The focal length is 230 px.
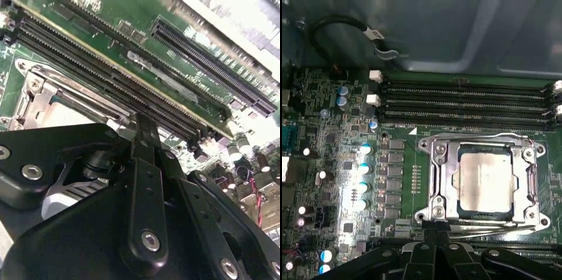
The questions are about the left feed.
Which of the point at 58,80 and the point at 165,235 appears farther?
the point at 58,80

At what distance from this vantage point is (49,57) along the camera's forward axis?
5.51 inches

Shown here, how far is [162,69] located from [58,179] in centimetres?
8.5

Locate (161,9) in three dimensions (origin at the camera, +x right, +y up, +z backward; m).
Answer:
(0.012, 0.069, -0.122)

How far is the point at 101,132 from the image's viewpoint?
0.116 meters

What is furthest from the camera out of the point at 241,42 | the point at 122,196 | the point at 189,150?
the point at 189,150

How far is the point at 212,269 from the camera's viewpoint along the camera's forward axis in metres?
0.065

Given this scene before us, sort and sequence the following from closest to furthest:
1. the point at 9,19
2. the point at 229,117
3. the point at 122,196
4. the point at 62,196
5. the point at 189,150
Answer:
the point at 122,196 < the point at 9,19 < the point at 229,117 < the point at 189,150 < the point at 62,196

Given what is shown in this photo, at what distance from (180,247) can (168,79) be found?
0.290ft

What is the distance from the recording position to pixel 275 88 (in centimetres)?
14.7

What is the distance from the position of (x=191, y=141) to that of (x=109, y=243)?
0.117m

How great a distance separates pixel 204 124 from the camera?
0.538 feet

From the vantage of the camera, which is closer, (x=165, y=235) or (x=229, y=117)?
(x=165, y=235)

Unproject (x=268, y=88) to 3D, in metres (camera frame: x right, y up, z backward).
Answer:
(0.080, 0.032, -0.147)

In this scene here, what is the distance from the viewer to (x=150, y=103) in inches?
6.12

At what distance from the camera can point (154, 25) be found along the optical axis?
119mm

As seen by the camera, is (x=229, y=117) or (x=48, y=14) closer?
(x=48, y=14)

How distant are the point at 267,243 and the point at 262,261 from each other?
0.012 meters

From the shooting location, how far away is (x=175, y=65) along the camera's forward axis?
141mm

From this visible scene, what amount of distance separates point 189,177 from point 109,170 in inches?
1.68

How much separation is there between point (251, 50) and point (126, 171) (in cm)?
6.6

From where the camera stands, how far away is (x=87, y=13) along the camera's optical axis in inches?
4.88

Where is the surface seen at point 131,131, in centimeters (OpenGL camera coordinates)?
(-0.5, 0.6, -15.6)
